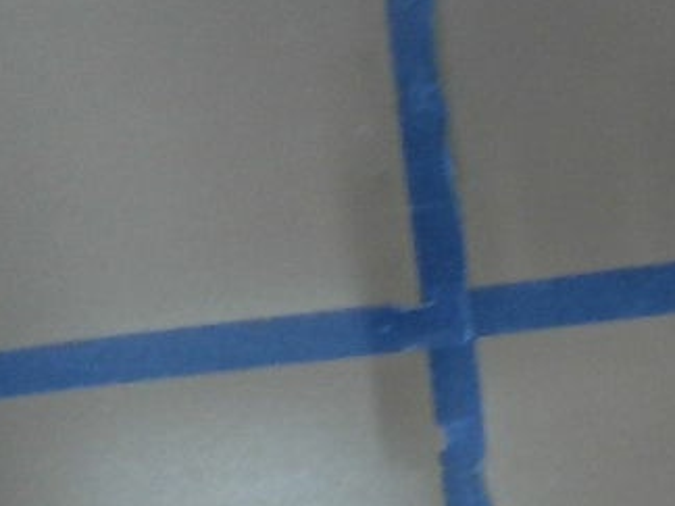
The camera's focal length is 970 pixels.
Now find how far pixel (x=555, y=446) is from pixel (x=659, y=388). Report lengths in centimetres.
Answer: about 2.3 centimeters
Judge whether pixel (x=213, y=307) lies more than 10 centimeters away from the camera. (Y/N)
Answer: Y
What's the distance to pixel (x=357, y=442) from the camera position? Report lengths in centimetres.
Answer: about 19.4 centimeters
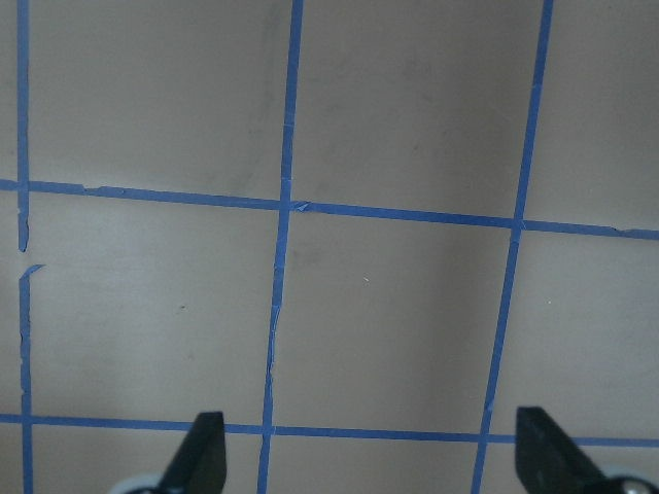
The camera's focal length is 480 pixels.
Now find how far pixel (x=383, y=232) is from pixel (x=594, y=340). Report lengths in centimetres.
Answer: about 26.0 centimeters
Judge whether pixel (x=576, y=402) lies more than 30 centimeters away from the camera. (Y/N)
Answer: Y
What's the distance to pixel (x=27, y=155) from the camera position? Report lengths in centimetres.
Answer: about 44.0 centimeters
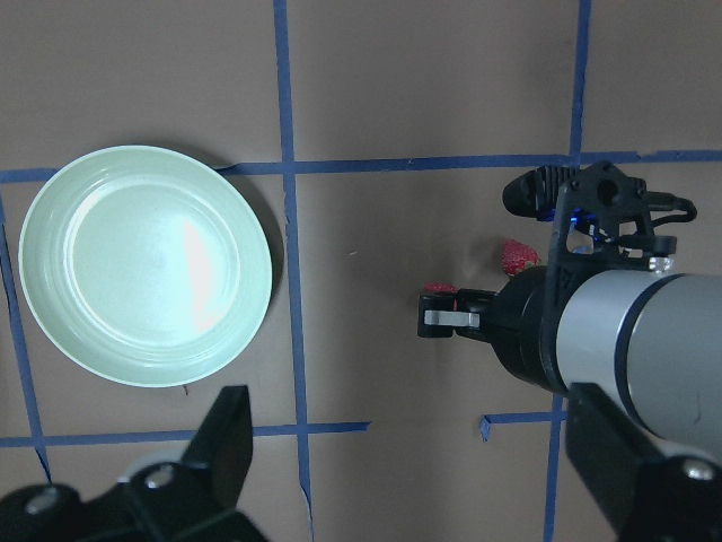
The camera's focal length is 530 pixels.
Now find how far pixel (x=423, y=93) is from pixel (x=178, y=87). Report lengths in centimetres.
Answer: about 19.2 centimeters
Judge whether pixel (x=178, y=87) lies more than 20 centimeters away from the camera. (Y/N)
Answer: Y
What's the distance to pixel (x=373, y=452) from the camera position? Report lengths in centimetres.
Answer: about 49.7 centimeters
